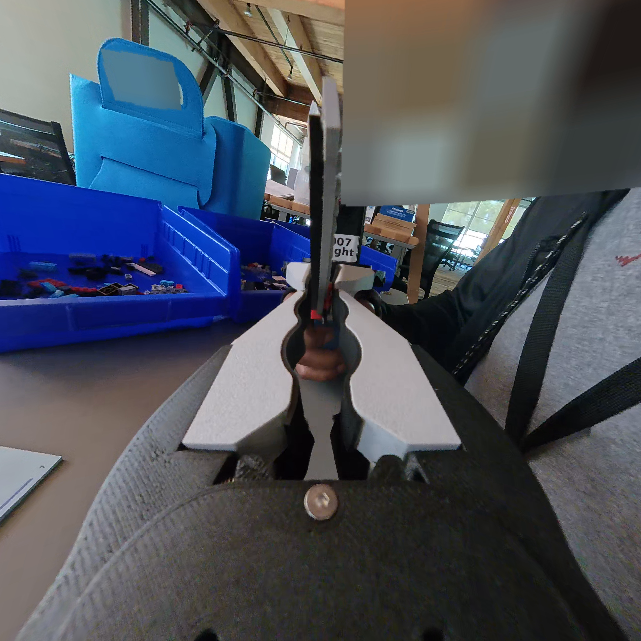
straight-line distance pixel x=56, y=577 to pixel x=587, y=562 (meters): 0.26
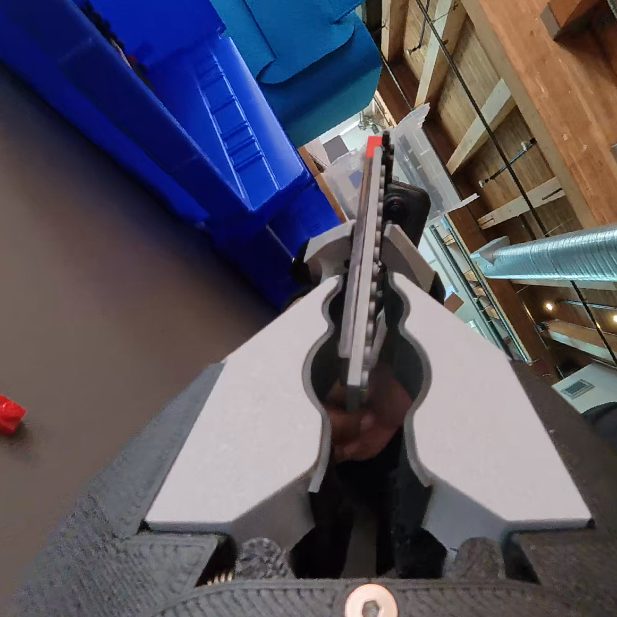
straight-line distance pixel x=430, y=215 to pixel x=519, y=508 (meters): 1.80
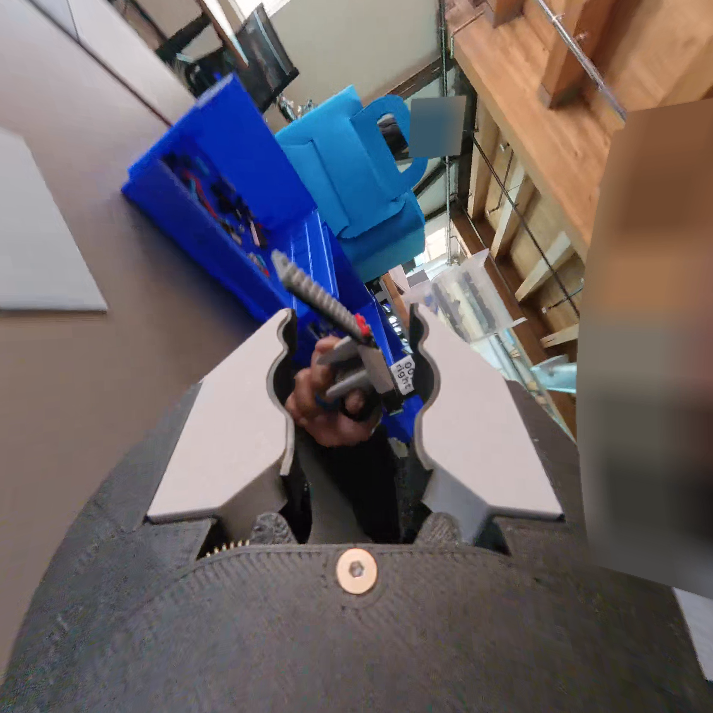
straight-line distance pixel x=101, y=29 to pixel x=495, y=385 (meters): 0.59
